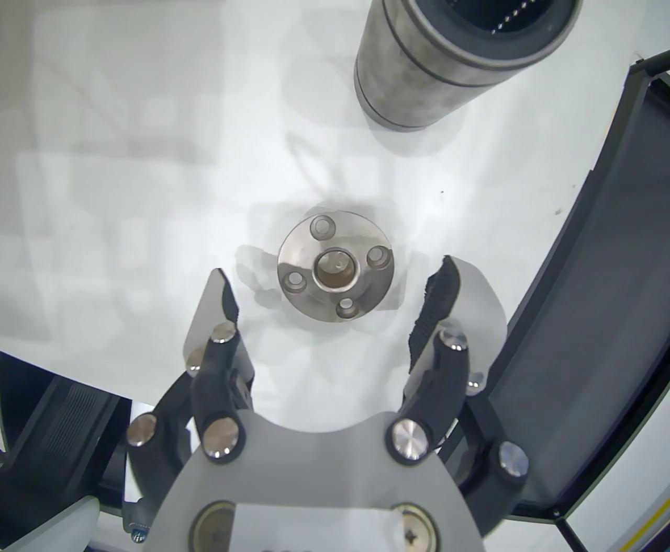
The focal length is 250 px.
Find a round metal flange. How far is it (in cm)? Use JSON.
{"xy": [336, 259], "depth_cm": 11.0}
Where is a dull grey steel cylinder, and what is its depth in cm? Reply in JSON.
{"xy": [426, 56], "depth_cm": 6.1}
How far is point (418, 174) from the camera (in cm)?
12.8
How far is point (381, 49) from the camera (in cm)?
7.4
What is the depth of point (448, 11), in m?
0.052
